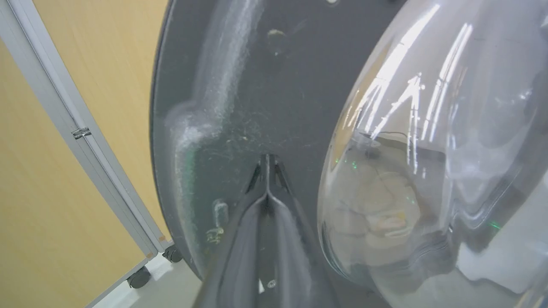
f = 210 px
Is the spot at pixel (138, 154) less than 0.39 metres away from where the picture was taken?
No

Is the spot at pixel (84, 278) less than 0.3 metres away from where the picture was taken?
No

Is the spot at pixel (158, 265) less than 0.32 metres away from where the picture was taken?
No

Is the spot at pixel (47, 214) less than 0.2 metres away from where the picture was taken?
No

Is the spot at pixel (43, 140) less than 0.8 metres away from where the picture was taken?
Yes

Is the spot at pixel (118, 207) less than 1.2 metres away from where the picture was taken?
Yes

